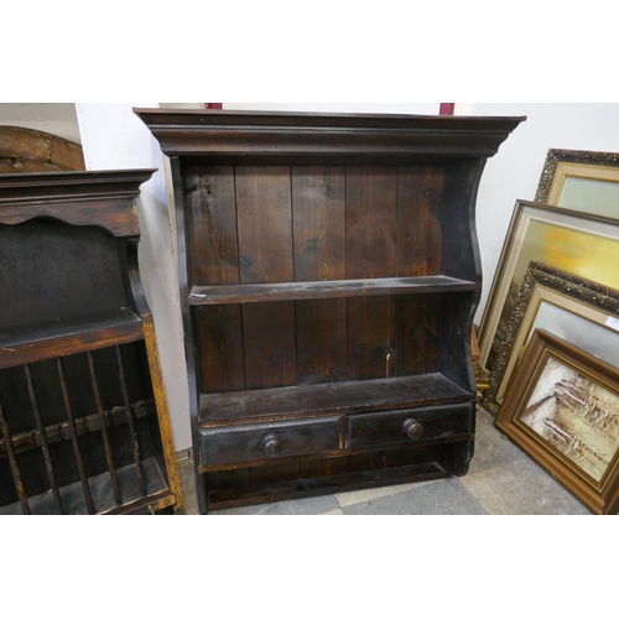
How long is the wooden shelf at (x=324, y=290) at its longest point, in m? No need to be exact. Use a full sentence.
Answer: The real-world length of the wooden shelf at (x=324, y=290) comes to approximately 0.9 m.
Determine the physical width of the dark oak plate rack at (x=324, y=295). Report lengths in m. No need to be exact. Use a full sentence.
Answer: Width-wise, the dark oak plate rack at (x=324, y=295) comes in at 1.2 m.
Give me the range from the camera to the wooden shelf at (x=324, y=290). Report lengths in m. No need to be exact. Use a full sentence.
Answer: The distance from the camera to the wooden shelf at (x=324, y=290) is 1.5 m.
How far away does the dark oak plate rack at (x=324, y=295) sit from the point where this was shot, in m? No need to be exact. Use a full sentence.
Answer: The picture puts the dark oak plate rack at (x=324, y=295) at a depth of 1.5 m.
